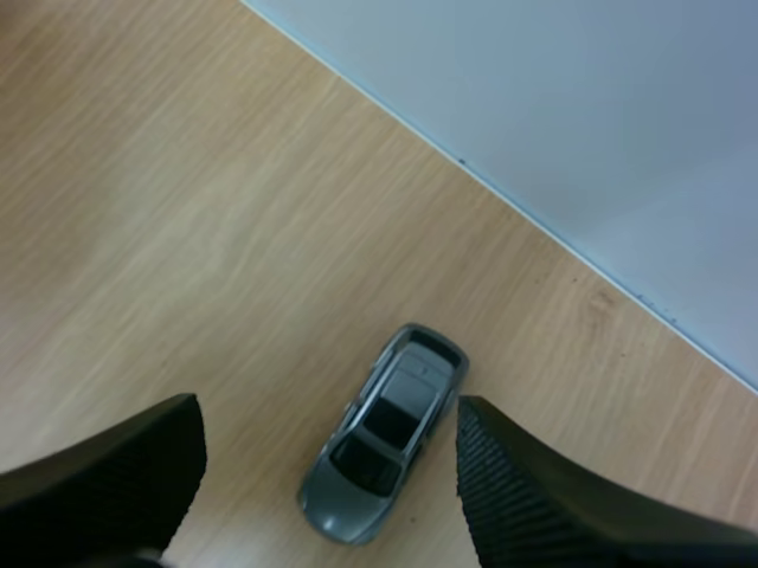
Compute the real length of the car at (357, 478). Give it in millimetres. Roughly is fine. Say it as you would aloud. Sixty-seven millimetres
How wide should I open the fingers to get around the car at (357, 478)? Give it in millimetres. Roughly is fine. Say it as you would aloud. Twenty-five millimetres
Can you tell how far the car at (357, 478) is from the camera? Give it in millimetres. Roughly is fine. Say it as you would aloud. One hundred twenty-nine millimetres
